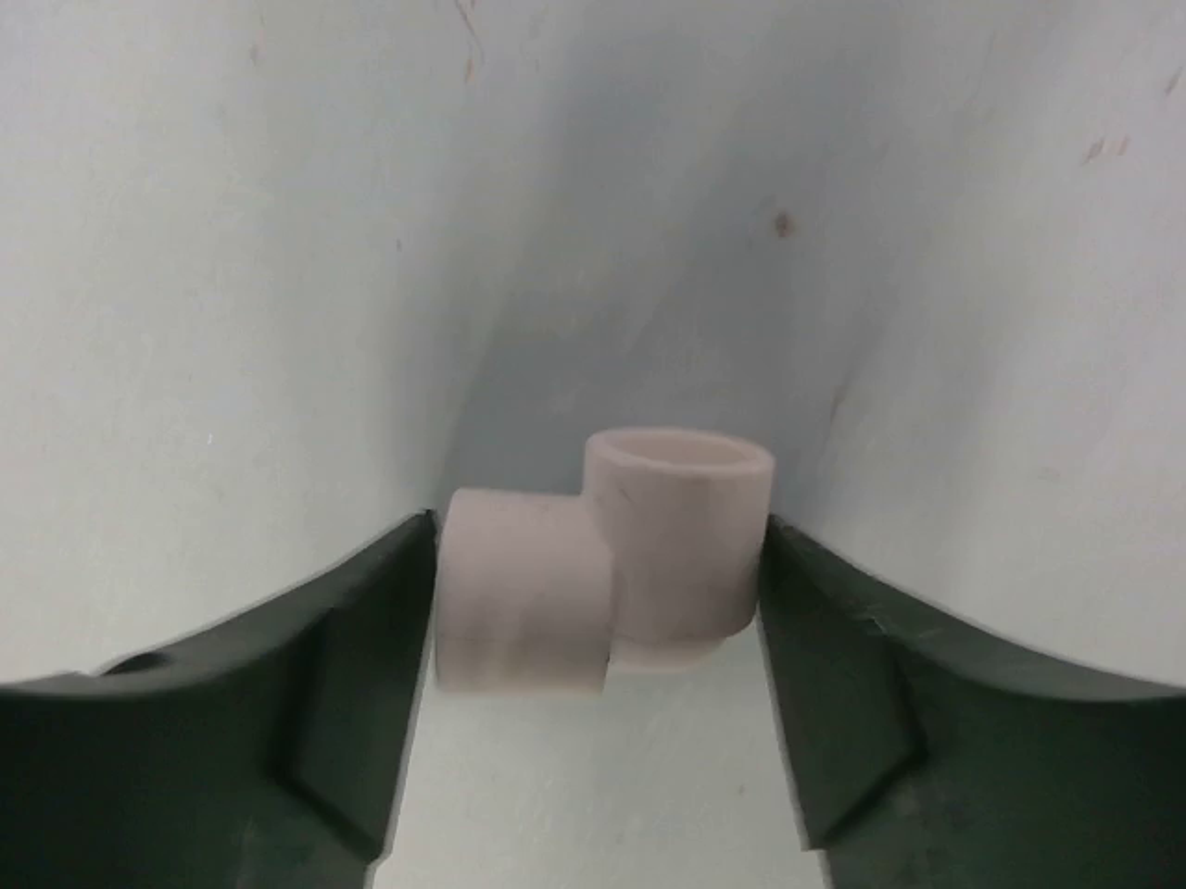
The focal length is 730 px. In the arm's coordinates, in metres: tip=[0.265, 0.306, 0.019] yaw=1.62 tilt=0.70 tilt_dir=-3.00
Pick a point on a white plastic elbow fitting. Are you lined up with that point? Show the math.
White plastic elbow fitting: pixel (632, 573)
Going straight down, the gripper lands at: (595, 530)
Error right in the image ≈ 0.009 m
Error up in the image ≈ 0.002 m
Image right, in the arm's axes = (cos(yaw), sin(yaw)) = (cos(1.62), sin(1.62)) = (-0.049, 0.999)
Image up, in the arm's axes = (-sin(yaw), cos(yaw)) = (-0.999, -0.049)
Move = error right · image right + error up · image up = 0.009 · (-0.049, 0.999) + 0.002 · (-0.999, -0.049) = (-0.002, 0.009) m
Target = tip + move = (0.265, 0.306) + (-0.002, 0.009) = (0.263, 0.315) m
Length of the move = √((-0.002)² + 0.009²) = 0.009 m
Lined up (within 0.02 m)? 0.009 < 0.02, so yes
